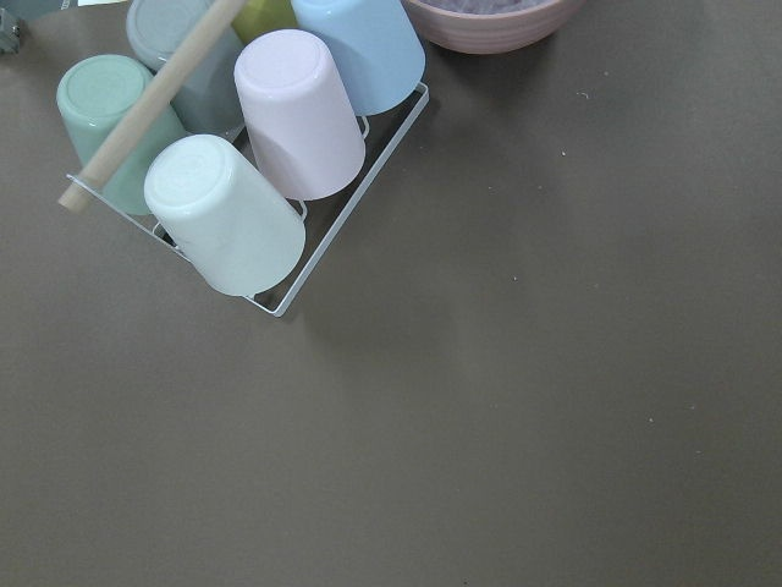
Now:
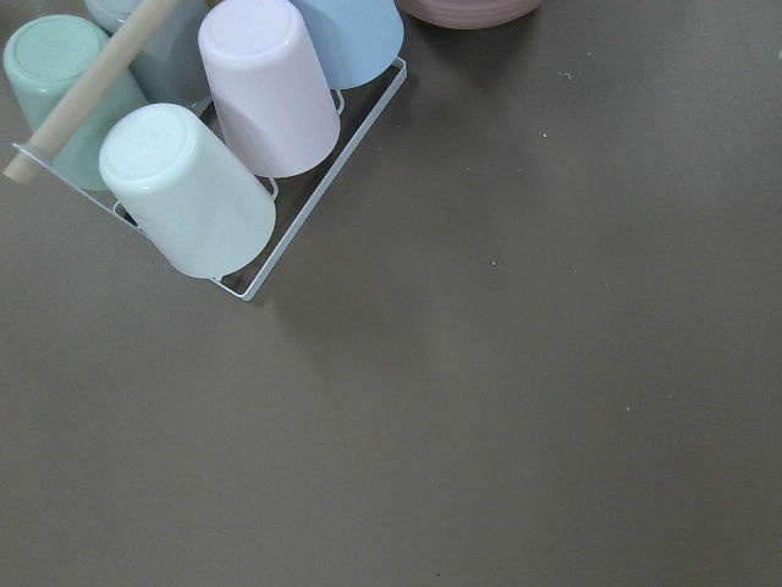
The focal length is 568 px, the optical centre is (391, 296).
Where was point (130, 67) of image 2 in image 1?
[171, 101]
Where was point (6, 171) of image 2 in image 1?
[60, 200]
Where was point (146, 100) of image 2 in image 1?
[185, 131]
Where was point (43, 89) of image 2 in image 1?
[92, 124]
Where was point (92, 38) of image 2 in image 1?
[136, 75]
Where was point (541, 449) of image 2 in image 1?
[565, 460]
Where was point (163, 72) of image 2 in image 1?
[200, 104]
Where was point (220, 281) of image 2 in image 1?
[253, 299]
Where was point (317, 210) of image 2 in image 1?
[344, 230]
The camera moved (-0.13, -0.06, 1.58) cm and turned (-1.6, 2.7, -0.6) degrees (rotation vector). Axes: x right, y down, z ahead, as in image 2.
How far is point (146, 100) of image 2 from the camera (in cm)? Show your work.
Match in image 1: (185, 131)
Lens distortion: small
Corrected for the turn = (185, 131) rotated by (1.6, -2.7, 0.6) degrees = (154, 108)
Parallax in x = 154 - 146 = 8 px, too small to triangulate
Depth ≈ 35.3 cm
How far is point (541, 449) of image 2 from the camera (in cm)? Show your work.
Match in image 1: (565, 460)
Lens distortion: small
Corrected for the turn = (565, 460) rotated by (1.6, -2.7, 0.6) degrees = (533, 443)
Parallax in x = 533 - 541 = -8 px, too small to triangulate
Depth ≈ 39.3 cm
